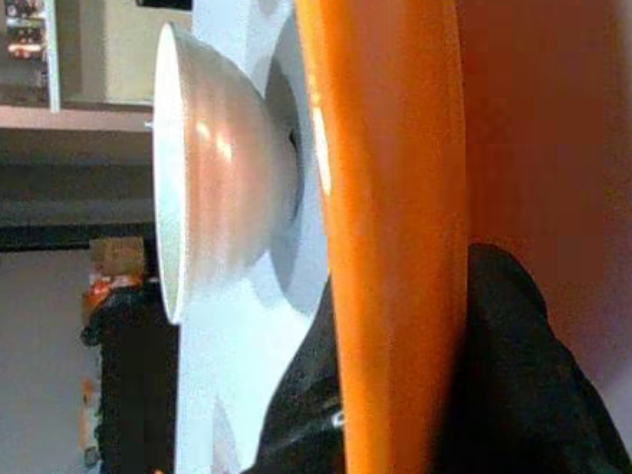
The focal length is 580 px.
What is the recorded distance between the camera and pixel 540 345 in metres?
0.066

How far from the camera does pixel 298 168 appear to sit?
29.3cm

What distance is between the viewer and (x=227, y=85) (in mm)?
270

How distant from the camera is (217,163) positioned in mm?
255

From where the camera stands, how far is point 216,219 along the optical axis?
25.7cm

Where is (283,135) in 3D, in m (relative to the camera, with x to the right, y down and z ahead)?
(-0.016, -0.050, 0.289)

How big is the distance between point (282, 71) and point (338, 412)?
273 mm

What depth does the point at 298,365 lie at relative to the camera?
6.9 centimetres

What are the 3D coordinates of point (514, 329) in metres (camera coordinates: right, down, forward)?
(0.024, 0.011, 0.068)

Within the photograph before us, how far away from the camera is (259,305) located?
0.363 m

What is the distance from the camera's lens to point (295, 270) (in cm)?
29.3

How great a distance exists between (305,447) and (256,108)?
0.232 meters

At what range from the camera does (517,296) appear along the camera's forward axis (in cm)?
7.5

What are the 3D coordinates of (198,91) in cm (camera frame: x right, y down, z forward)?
(-5.1, -6.4, 25.8)
